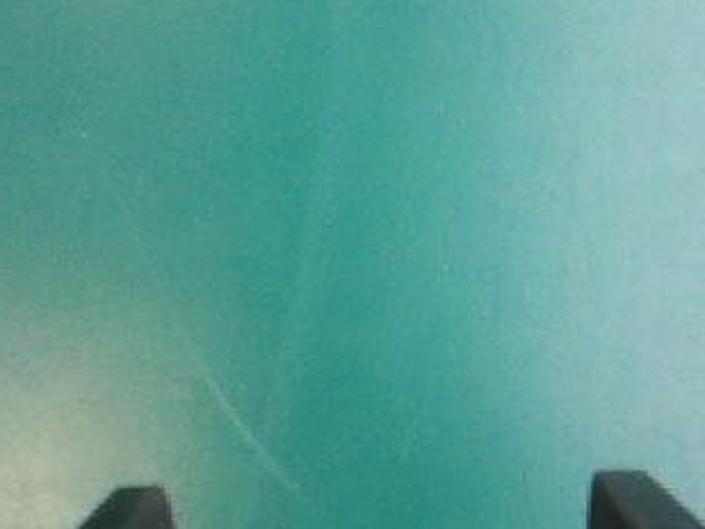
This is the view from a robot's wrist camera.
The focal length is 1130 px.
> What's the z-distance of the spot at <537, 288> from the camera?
~29.3 cm
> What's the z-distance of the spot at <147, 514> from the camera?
~10.8 cm
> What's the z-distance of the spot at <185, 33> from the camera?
~31.2 cm
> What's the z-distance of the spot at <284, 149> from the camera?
~30.4 cm
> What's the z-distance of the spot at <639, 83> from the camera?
~29.8 cm
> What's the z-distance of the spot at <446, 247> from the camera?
~29.7 cm
